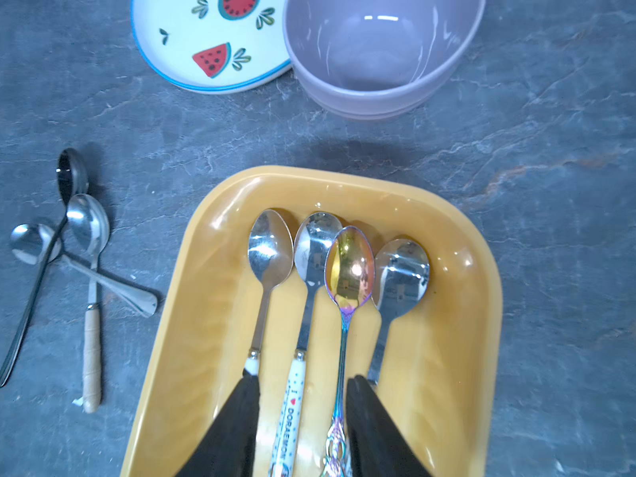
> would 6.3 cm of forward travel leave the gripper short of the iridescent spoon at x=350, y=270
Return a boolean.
true
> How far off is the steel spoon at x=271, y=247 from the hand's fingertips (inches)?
4.2 in
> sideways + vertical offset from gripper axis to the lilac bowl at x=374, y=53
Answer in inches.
2.1 in to the right, 4.5 in up
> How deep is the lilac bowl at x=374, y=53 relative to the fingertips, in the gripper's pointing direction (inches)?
6.9 in
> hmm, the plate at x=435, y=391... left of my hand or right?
right
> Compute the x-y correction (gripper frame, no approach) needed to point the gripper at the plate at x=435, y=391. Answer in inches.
3.1 in to the right, 2.3 in down
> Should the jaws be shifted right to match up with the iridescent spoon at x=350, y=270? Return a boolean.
true
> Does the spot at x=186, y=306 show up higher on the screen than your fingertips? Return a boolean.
true
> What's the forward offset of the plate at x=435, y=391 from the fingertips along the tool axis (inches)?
1.6 in
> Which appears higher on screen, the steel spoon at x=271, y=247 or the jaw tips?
the steel spoon at x=271, y=247
